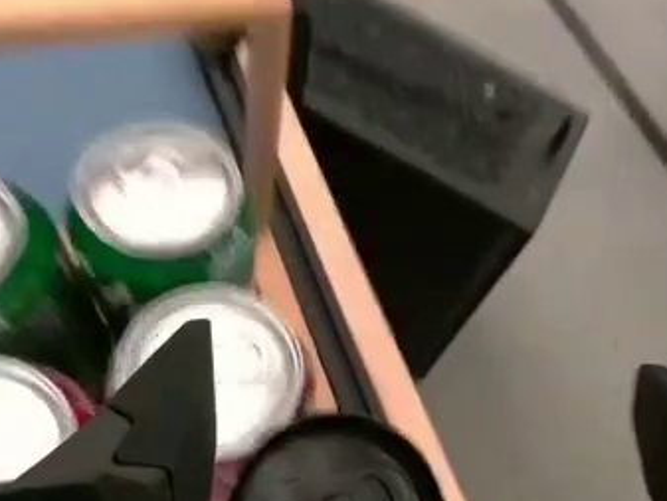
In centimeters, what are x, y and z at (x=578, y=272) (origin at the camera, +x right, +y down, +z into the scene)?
(53.2, 4.6, 133.7)

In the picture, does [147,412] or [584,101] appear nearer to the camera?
[147,412]

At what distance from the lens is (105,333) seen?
271 mm

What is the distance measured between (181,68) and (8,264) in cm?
25.0

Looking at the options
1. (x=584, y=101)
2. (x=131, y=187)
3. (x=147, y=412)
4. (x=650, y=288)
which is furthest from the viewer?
(x=584, y=101)

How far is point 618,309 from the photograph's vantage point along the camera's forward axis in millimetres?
1293

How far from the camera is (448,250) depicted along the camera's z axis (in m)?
0.812

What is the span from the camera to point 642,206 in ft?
4.794

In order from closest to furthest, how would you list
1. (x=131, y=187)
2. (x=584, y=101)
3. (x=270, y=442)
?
1. (x=270, y=442)
2. (x=131, y=187)
3. (x=584, y=101)

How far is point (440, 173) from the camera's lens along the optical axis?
742 mm

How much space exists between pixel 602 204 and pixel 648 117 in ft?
1.210

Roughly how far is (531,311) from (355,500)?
1184 millimetres

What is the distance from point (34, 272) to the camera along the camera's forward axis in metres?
0.212

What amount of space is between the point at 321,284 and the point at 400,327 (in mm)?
675

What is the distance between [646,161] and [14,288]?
1626mm

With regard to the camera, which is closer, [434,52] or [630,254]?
[434,52]

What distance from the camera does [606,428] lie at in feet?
3.775

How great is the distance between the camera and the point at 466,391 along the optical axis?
116.3 cm

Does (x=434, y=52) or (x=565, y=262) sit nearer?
(x=434, y=52)

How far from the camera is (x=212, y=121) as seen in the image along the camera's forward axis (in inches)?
15.90

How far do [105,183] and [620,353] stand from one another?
4.058 feet

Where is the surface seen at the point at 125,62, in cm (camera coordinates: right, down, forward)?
(-12.6, -11.5, 41.8)

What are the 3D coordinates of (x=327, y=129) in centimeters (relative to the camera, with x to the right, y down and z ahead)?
(-0.4, -14.2, 77.3)
